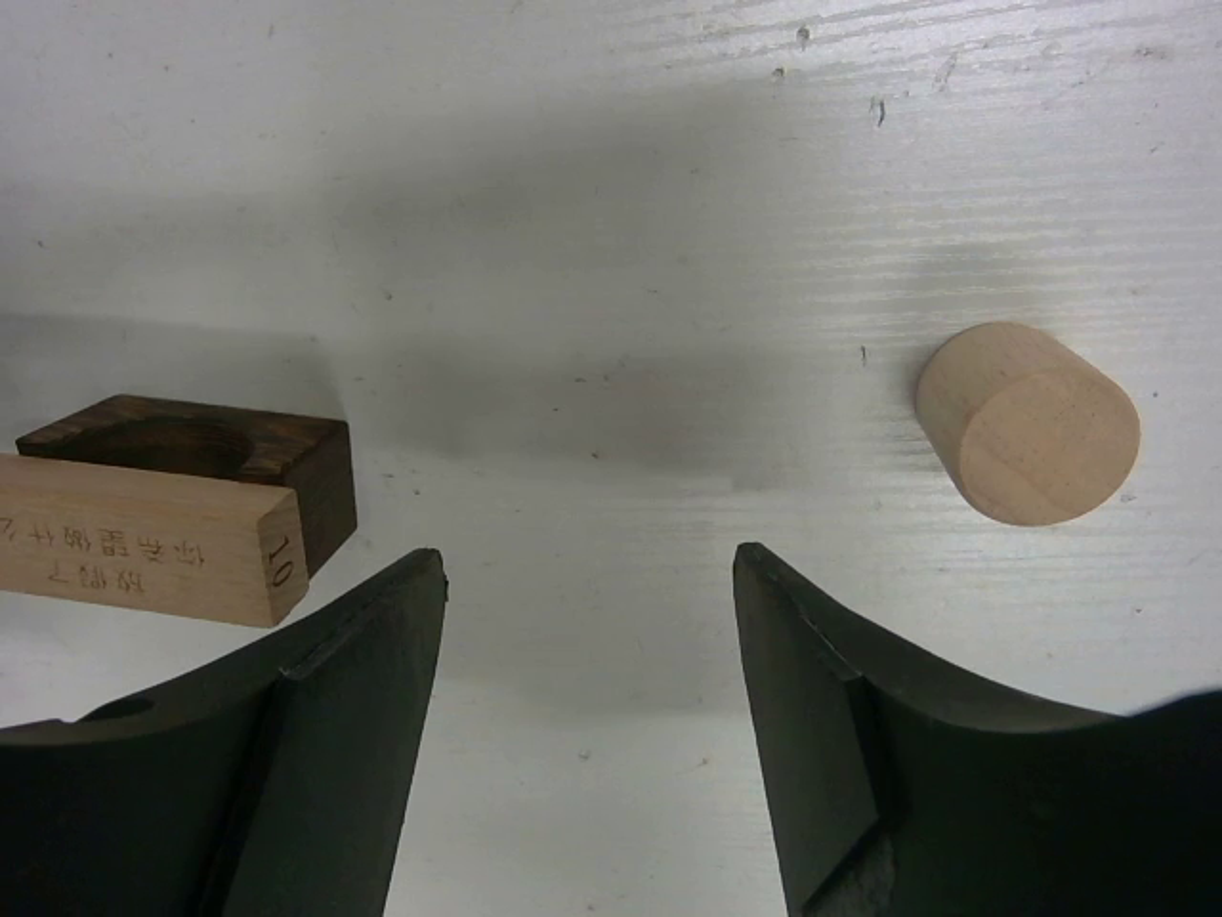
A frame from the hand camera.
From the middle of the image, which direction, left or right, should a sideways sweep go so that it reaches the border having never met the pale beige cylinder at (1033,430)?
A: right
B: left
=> B: left
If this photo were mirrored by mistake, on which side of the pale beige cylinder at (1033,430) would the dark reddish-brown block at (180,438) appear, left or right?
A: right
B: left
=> A: right
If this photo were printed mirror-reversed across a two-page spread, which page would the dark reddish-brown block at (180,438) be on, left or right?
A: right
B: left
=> A: right
